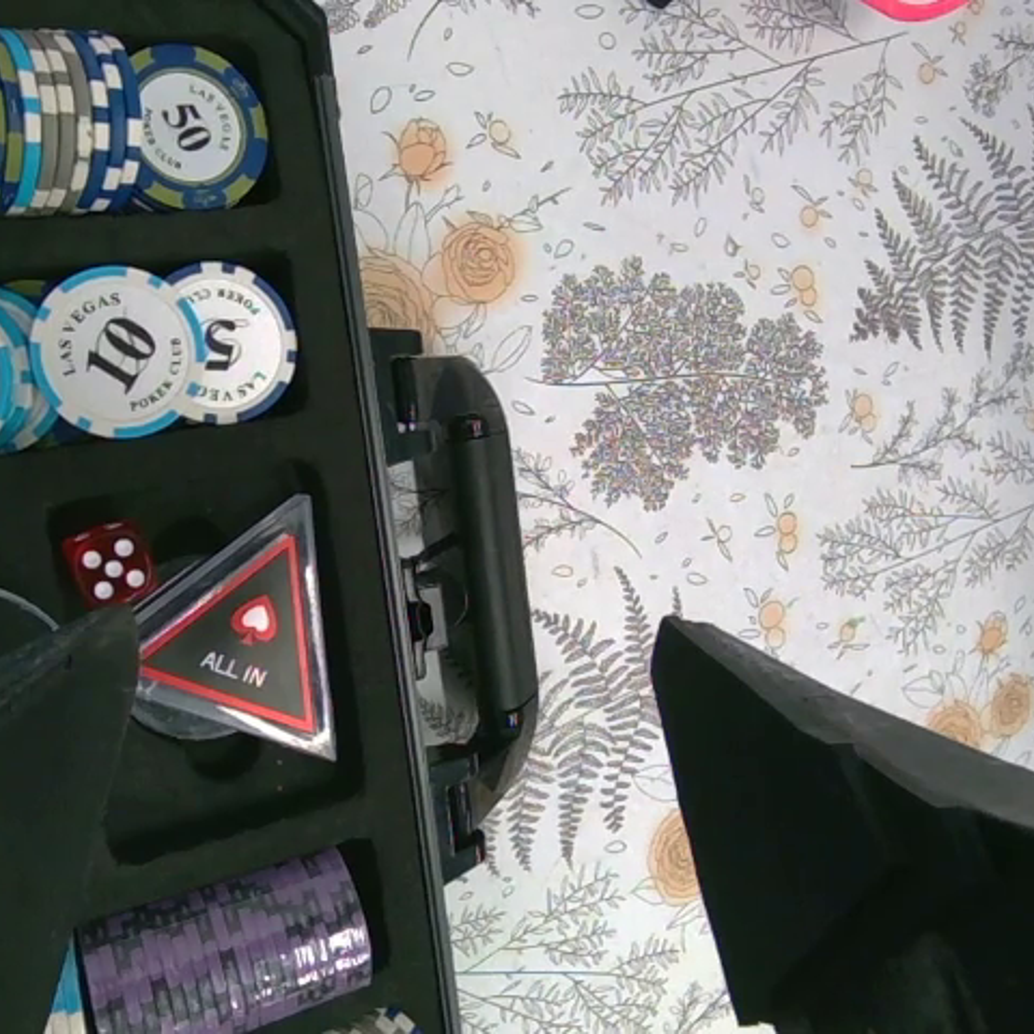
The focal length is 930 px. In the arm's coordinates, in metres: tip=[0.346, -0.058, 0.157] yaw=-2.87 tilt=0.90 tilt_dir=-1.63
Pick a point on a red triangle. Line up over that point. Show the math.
Red triangle: pixel (278, 582)
Going straight down, the gripper lands at: (258, 587)
Error right in the picture ≈ 0.005 m
Error up in the picture ≈ 0.001 m
Picture right, in the arm's axes = (cos(yaw), sin(yaw)) = (cos(-2.87), sin(-2.87)) = (-0.963, -0.268)
Picture up, in the arm's axes = (-sin(yaw), cos(yaw)) = (0.268, -0.963)
Move = error right · picture right + error up · picture up = 0.005 · (-0.963, -0.268) + 0.001 · (0.268, -0.963) = (-0.005, -0.002) m
New position = tip + move = (0.346, -0.058) + (-0.005, -0.002) = (0.341, -0.060) m
Length of the move = √((-0.005)² + (-0.002)²) = 0.005 m
Lined up before moving (within 0.02 m)? 0.005 < 0.02, so yes
